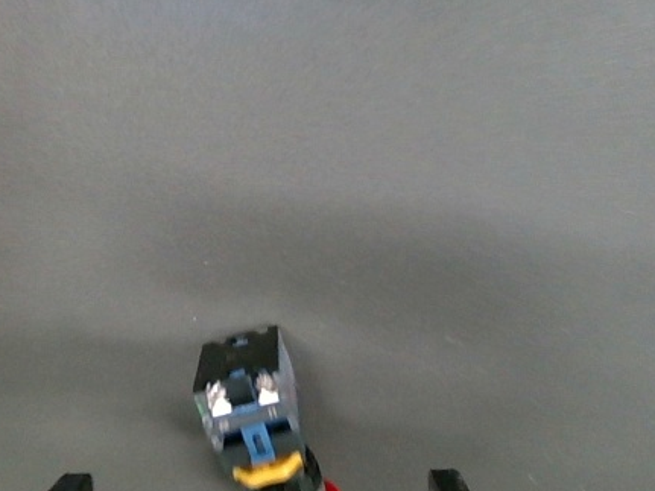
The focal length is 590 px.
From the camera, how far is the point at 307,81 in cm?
18.9

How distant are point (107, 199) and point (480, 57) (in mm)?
129

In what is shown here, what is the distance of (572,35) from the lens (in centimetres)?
19.3

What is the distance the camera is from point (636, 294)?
0.224 meters

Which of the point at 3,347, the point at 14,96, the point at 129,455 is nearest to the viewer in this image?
the point at 14,96

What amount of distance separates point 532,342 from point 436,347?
37 millimetres

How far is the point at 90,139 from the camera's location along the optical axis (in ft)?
0.617

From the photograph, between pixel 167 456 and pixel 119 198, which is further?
pixel 167 456

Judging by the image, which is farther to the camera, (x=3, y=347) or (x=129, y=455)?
(x=129, y=455)

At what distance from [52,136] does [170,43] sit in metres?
0.048

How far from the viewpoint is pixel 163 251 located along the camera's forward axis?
20.2 centimetres

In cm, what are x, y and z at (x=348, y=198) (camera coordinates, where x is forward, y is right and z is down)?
(20.2, 0.7, -1.6)

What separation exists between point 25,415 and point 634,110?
0.244 m

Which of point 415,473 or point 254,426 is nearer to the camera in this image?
point 254,426

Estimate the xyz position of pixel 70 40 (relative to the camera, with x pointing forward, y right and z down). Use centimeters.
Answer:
(17.9, -7.8, -6.2)

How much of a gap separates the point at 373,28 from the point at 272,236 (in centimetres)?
7.4

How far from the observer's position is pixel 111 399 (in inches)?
8.59

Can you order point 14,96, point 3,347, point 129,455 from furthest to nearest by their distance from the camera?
point 129,455 → point 3,347 → point 14,96

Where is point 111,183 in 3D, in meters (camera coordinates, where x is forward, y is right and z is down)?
(0.193, -0.071, -0.020)

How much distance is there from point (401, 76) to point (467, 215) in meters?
0.052

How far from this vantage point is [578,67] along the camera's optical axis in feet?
0.643

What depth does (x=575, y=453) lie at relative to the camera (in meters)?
0.246

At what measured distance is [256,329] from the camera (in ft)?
0.705
